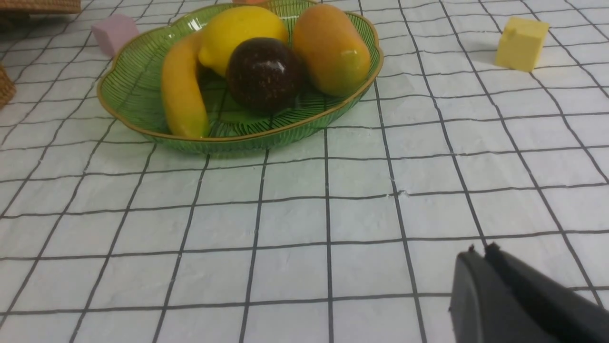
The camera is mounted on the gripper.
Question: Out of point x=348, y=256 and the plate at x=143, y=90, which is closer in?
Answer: Point x=348, y=256, I think.

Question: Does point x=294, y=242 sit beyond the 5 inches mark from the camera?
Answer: Yep

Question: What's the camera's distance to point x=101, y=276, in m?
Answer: Roughly 0.269 meters.

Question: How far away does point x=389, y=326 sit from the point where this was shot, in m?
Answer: It's roughly 0.225 meters from the lens.

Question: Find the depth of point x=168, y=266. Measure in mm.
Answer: 269 millimeters or so.

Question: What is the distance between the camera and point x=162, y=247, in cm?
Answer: It's 28.0 centimeters away.

